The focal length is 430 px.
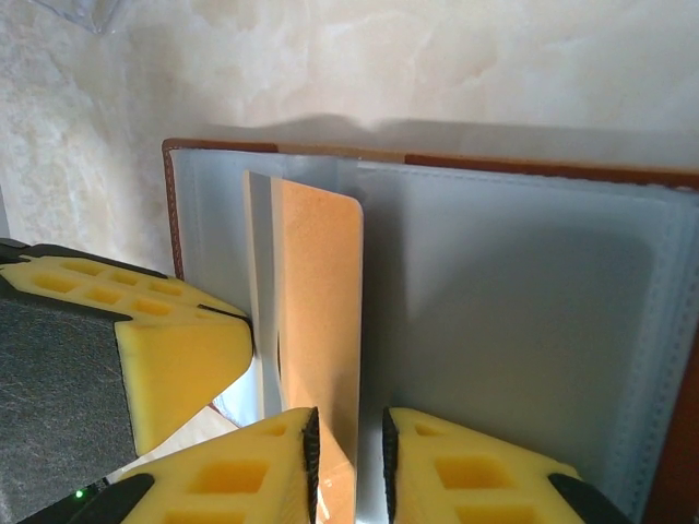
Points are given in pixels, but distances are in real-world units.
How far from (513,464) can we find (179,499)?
0.050m

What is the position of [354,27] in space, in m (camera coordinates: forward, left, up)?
(0.091, -0.001, 0.051)

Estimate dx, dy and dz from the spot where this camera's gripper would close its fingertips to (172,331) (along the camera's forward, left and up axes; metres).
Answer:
(0.012, 0.044, 0.019)

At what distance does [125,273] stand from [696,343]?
0.139 metres

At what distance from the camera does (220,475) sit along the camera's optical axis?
0.231ft

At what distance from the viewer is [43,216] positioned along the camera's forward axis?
12.76 inches

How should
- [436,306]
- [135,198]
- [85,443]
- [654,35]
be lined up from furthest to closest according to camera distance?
[135,198], [85,443], [436,306], [654,35]

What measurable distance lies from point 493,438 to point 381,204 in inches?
1.85

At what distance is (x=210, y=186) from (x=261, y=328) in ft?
0.154

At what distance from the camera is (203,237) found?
140mm

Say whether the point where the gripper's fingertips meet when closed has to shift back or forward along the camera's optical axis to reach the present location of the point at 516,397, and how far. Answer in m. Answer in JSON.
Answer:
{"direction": "back", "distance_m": 0.020}

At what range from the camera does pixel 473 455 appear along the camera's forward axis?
70mm

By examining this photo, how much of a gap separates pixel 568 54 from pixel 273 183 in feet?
0.207

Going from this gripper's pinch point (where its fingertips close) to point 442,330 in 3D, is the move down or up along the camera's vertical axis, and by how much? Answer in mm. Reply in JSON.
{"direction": "up", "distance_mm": 23}

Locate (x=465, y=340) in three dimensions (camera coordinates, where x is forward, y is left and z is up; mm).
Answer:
(78, -21, -13)

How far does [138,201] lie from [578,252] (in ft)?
0.600

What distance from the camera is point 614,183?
59 millimetres

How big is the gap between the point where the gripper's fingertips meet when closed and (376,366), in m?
0.014

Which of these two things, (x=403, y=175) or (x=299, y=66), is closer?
(x=403, y=175)

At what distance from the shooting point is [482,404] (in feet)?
0.257

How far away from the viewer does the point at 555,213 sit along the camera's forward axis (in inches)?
2.52

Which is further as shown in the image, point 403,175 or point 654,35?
point 403,175

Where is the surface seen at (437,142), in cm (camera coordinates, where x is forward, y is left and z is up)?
(8.3, -1.7, 2.4)

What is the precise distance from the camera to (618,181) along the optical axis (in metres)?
0.060

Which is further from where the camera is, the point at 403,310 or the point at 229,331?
the point at 229,331

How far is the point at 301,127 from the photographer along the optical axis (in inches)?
4.26

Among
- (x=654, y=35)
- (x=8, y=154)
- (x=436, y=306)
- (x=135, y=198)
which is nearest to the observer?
(x=654, y=35)
